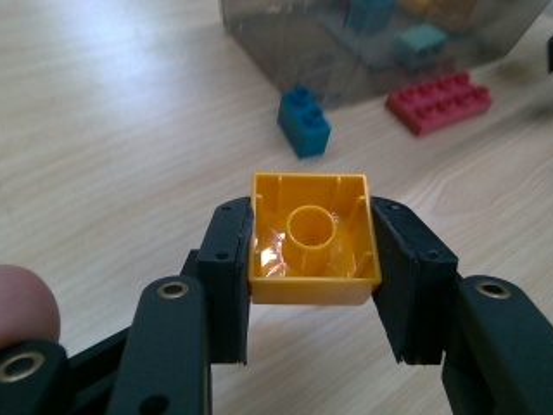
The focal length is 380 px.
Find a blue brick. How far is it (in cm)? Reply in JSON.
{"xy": [305, 121], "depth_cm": 19.0}
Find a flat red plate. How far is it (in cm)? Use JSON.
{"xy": [439, 101], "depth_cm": 22.6}
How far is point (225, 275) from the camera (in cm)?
7.3
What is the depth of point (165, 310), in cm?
6.4
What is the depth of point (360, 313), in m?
0.154
